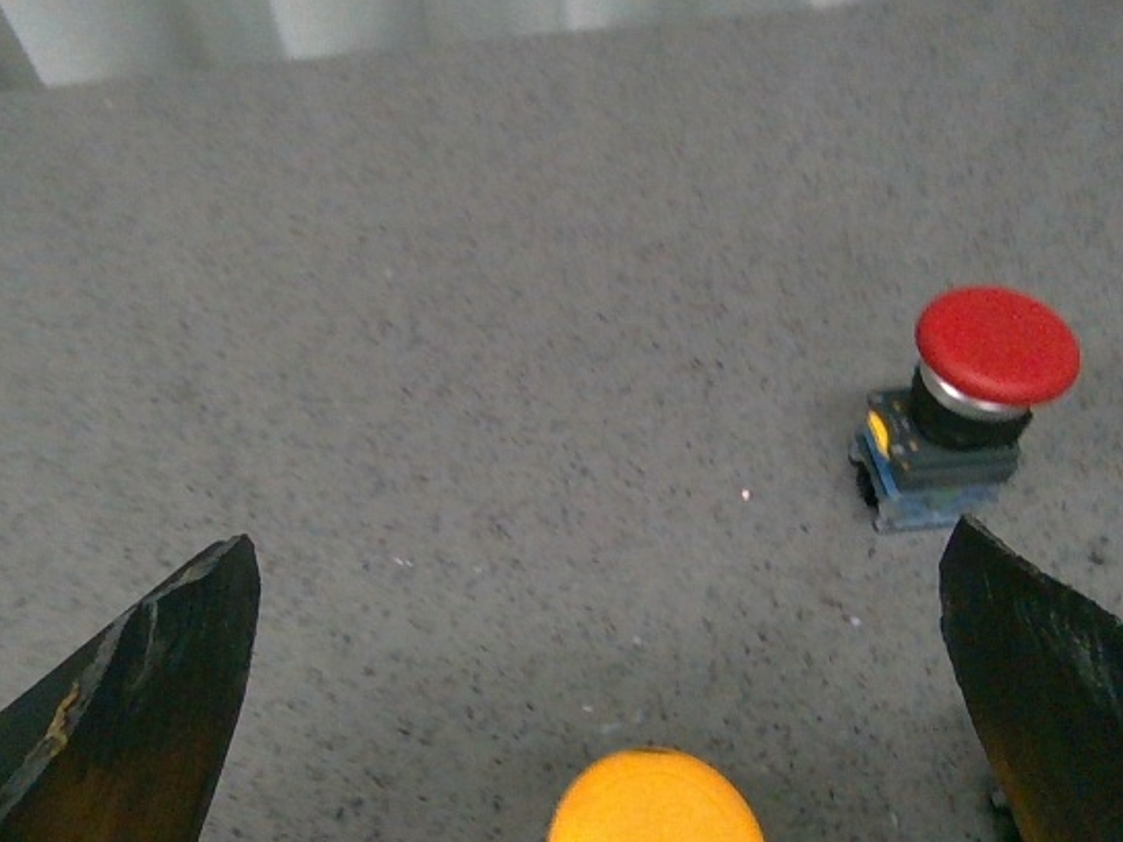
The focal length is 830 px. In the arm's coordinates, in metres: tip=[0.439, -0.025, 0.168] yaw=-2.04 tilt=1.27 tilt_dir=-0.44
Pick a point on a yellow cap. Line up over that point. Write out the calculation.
Yellow cap: at (644, 805)
Going straight down, the gripper lands at: (583, 837)
Gap right in the picture ≈ 0.009 m
Gap up in the picture ≈ -0.012 m, after correcting for the viewing angle (in raw pixels, the point is above the landing spot)
Picture right, in the arm's axes = (cos(yaw), sin(yaw)) = (cos(-2.04), sin(-2.04)) = (-0.452, -0.892)
Picture up, in the arm's axes = (-sin(yaw), cos(yaw)) = (0.892, -0.452)
Move = gap right · picture right + gap up · picture up = 0.009 · (-0.452, -0.892) + (-0.012) · (0.892, -0.452) = (-0.015, -0.003) m
Goal = tip + move = (0.439, -0.025) + (-0.015, -0.003) = (0.424, -0.028) m
Distance to move = √((-0.015)² + (-0.003)²) = 0.015 m
Lined up already (within 0.02 m)? 0.015 < 0.02, so yes
